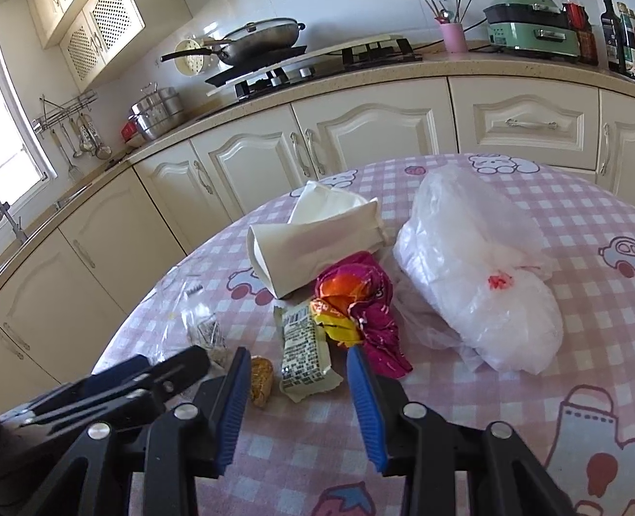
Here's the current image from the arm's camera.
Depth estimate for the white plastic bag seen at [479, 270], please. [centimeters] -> It's about 11.7 centimeters away.
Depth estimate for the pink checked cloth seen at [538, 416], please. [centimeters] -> It's about 9.5 centimeters away.
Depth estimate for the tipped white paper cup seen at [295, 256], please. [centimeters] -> It's about 18.4 centimeters away.
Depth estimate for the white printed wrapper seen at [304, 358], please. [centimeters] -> It's about 14.4 centimeters away.
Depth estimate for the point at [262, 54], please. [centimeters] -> It's about 84.9 centimeters away.
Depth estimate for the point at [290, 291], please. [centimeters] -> It's about 19.3 centimeters away.
